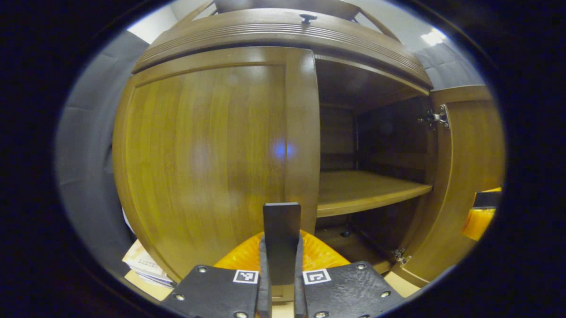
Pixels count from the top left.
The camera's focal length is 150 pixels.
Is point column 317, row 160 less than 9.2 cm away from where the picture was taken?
No.
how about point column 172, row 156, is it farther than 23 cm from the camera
No.
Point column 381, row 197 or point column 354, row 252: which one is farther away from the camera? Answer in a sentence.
In this photo, of point column 381, row 197 and point column 354, row 252, the more distant one is point column 354, row 252.
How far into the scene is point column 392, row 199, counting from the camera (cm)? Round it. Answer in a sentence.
Point column 392, row 199 sits 19 cm from the camera.
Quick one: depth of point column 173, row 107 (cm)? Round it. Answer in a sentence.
Looking through the camera, point column 173, row 107 is about 13 cm away.
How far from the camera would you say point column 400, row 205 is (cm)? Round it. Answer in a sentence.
Point column 400, row 205 appears at a camera distance of 29 cm.
